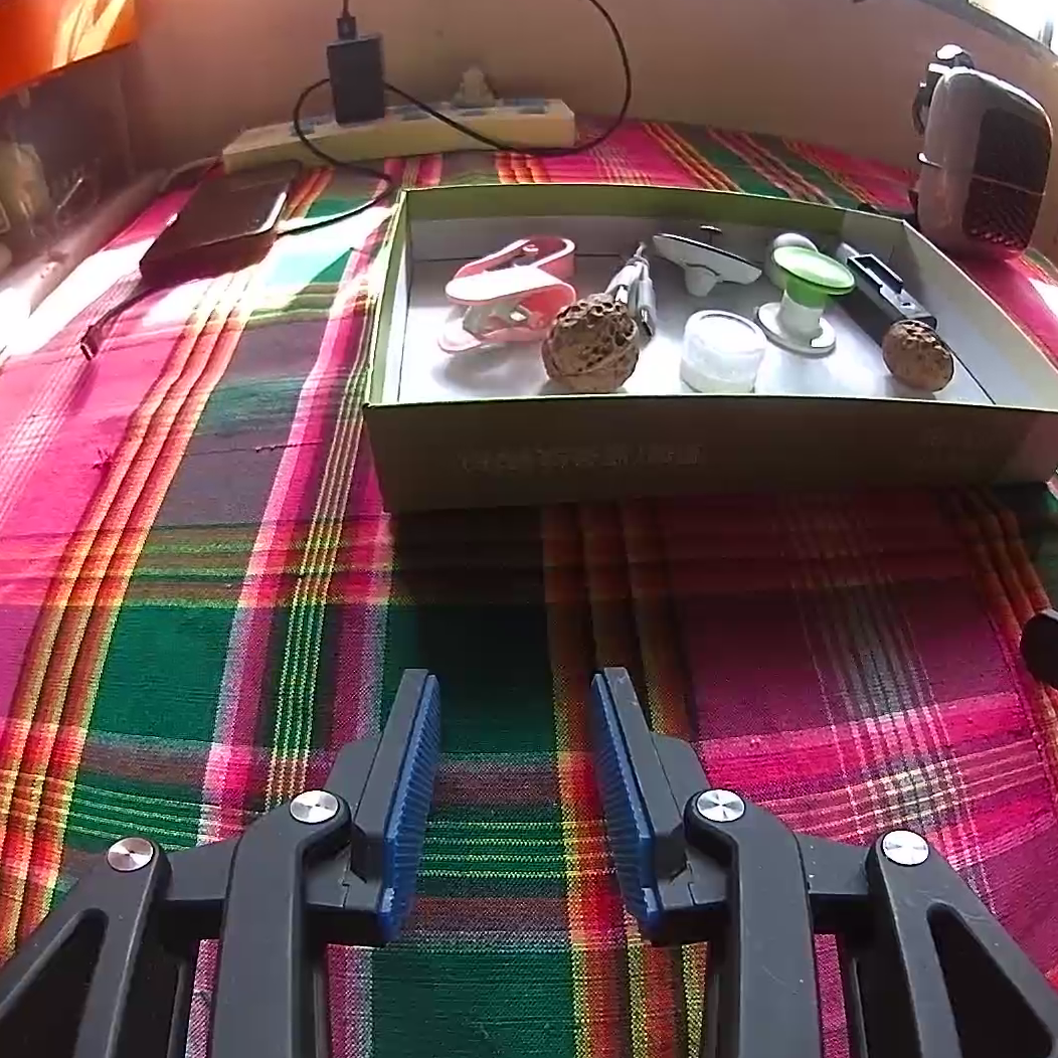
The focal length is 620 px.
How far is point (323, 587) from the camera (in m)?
0.147
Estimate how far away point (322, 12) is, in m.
0.371
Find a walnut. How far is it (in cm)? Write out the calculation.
Location: (588, 349)
Edges: (542, 342), (636, 342)
Size in the image = 636 - 542 = 94 px
Physical size ~ 2.8 cm
Depth = focal length * physical size / size in the image = 620 * 2.8 / 94 = 18.5 cm
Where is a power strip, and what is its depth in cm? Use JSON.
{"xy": [521, 123], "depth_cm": 36.2}
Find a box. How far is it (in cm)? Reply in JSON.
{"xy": [471, 426], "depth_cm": 13.8}
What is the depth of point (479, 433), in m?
0.140
